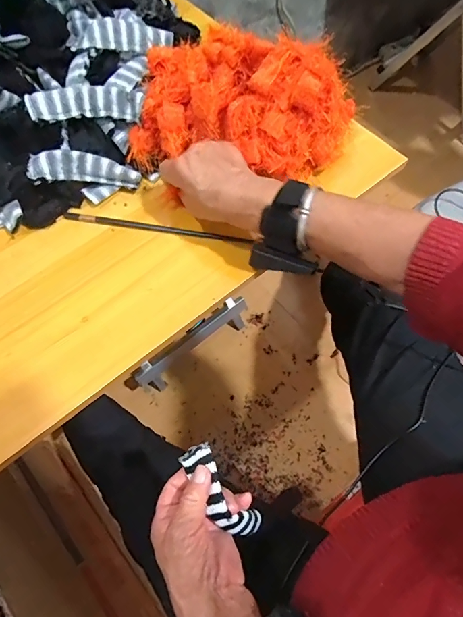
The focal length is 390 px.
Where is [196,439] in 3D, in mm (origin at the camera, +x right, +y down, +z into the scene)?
(-72, 273, 813)

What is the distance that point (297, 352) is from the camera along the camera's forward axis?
0.892m

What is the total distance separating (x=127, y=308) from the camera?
0.423 meters

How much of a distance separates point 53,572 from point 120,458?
6.29 inches

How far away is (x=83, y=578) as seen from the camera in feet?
1.815

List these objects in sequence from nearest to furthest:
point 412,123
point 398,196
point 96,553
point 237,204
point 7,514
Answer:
point 237,204
point 7,514
point 96,553
point 398,196
point 412,123

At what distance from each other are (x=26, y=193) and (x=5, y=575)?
43.1cm

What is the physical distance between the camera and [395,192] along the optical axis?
1.035m

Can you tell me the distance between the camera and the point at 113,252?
44.3 cm

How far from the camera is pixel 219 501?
0.351 metres

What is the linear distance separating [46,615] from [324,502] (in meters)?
0.496

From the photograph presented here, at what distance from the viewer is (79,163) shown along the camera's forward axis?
1.469 feet

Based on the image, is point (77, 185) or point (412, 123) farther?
point (412, 123)

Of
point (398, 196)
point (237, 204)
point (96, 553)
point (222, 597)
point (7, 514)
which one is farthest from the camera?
point (398, 196)

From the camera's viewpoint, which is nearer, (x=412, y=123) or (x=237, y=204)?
(x=237, y=204)

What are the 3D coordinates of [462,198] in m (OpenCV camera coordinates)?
(0.388, -0.185, 0.658)

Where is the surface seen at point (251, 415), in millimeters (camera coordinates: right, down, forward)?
(42, 228, 833)

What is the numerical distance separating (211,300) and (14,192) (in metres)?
0.252

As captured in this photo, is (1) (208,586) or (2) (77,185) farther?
(2) (77,185)

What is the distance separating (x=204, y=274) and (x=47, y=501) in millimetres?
467

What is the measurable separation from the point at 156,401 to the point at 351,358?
45.0cm

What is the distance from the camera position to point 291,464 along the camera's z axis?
792mm

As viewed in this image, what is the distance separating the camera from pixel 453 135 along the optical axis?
1.067 m
